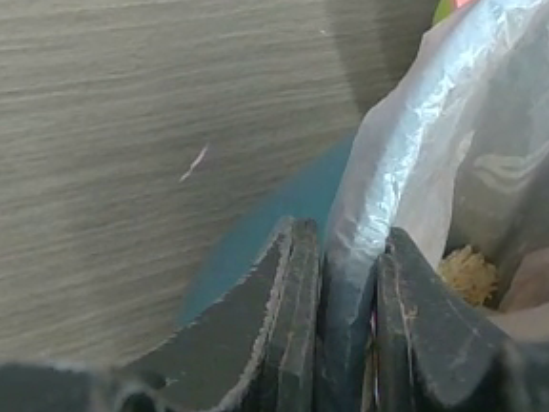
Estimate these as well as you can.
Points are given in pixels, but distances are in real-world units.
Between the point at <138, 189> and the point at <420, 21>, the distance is 207 mm.
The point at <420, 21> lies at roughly 464 mm from the camera.
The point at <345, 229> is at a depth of 125 mm.
